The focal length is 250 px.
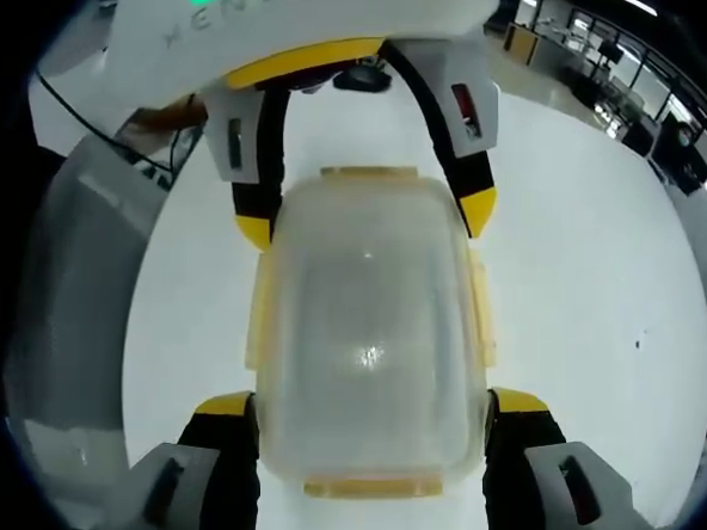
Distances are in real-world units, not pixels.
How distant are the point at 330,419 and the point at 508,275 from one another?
0.184 m

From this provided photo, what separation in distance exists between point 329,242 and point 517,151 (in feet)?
0.983

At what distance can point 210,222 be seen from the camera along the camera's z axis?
0.236 metres

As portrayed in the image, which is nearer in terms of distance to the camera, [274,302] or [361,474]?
[361,474]

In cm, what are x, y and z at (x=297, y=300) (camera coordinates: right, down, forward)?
(-3.5, 2.2, 15.4)

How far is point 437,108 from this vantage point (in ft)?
0.299

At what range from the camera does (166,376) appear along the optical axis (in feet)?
0.552

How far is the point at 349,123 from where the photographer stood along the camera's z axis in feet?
0.969

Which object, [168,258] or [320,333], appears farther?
[168,258]

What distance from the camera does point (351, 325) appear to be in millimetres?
147

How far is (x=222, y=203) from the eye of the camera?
9.70 inches

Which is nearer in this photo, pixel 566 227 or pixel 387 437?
pixel 387 437

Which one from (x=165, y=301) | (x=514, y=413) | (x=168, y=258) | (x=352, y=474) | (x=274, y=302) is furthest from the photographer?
(x=168, y=258)

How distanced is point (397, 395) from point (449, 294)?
2.70 inches

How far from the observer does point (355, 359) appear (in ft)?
0.455

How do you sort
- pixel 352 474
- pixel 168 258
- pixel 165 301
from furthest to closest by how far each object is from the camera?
pixel 168 258, pixel 165 301, pixel 352 474

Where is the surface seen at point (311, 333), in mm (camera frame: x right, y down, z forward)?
(-26, 41, 146)

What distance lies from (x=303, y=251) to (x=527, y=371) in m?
0.197

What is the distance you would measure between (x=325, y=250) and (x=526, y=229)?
0.202m

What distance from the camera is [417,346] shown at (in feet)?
0.453

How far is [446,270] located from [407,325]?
0.141 feet

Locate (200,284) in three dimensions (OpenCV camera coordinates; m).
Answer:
(-0.144, 0.017, 0.206)

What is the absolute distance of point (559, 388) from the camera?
0.476 feet
